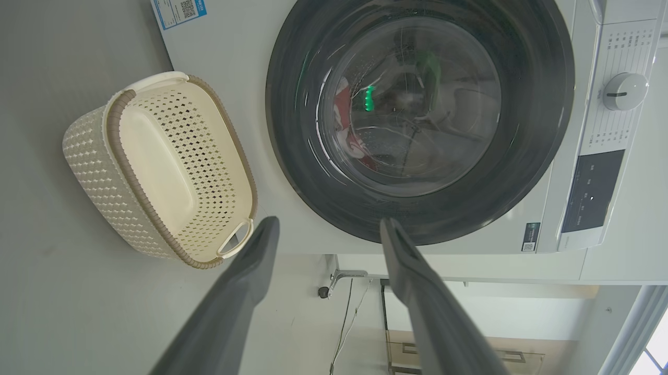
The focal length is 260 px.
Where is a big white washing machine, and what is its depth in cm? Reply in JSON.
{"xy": [439, 112], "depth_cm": 46.8}
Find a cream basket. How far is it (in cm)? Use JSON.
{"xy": [152, 147], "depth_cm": 48.1}
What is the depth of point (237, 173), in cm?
54.0
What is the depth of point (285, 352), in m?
0.953
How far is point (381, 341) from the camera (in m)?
3.462
